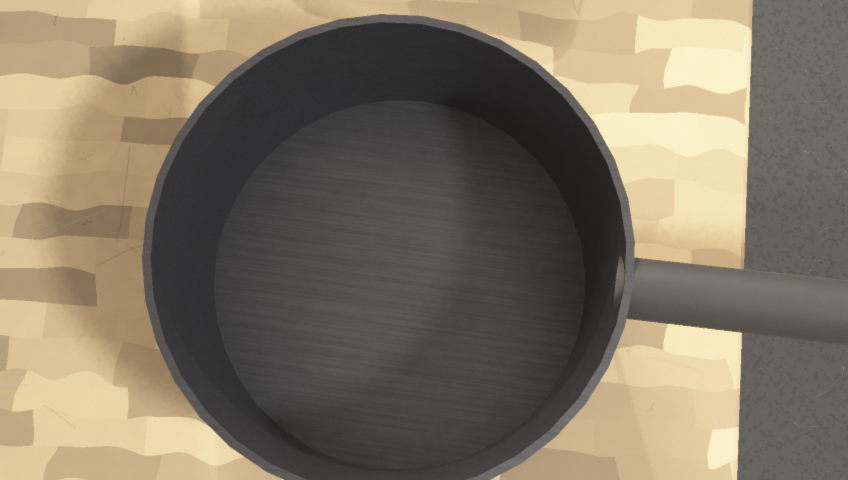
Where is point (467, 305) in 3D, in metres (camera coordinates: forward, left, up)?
(0.460, -0.019, -0.028)

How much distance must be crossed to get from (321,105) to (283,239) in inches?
2.35

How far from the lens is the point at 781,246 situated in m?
1.08

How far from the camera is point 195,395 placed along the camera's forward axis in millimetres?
366

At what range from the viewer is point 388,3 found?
48.5cm

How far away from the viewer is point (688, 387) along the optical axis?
1.499 feet

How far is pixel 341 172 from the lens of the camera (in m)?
0.47

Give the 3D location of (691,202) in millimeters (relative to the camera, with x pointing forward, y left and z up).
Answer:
(469, -116, 16)

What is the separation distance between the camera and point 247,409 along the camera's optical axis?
16.87 inches

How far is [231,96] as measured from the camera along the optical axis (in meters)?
0.39

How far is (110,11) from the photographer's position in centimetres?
48.7

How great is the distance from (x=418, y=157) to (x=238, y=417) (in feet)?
0.46

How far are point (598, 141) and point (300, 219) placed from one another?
0.15 metres

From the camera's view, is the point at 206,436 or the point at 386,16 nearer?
the point at 386,16

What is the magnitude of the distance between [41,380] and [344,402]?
5.15 inches

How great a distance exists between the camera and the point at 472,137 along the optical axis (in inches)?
18.54

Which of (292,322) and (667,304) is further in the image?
(292,322)

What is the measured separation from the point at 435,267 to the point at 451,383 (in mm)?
50

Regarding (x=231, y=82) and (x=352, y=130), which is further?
(x=352, y=130)

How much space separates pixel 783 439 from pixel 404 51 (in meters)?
0.78

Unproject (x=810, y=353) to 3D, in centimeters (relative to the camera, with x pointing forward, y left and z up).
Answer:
(106.5, -38.1, -11.2)
